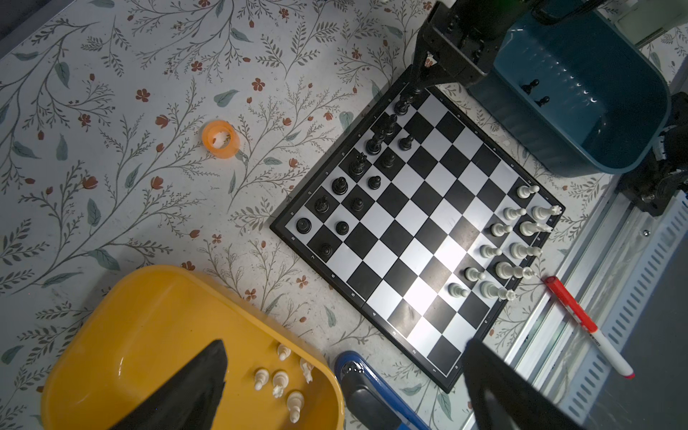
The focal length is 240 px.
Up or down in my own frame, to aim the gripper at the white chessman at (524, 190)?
down
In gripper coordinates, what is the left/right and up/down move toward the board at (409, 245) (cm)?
8.5 right / 8.0 down
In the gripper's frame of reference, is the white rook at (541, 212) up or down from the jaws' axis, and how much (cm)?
5.2 down
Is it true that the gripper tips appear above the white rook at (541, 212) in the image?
no
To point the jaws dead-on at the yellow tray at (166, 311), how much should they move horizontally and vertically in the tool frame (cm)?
20.1 left / 12.8 down
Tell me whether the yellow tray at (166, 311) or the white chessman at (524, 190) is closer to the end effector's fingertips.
yellow tray
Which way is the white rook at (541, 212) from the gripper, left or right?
right
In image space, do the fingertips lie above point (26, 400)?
yes
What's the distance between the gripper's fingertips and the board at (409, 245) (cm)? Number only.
22.4
